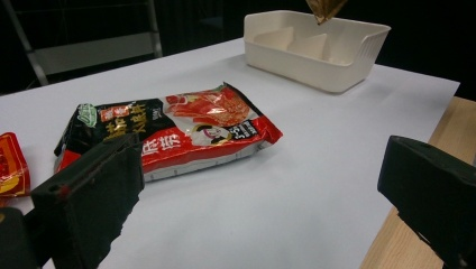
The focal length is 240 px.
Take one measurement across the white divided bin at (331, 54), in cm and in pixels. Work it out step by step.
True span ≈ 23.3 cm
Edge pixels: (245, 41), (374, 61)
Span in pixels = √((374 - 245)² + (61 - 41)²) = 131 px
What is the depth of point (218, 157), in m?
0.23
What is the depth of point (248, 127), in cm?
25.3
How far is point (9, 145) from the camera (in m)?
0.24
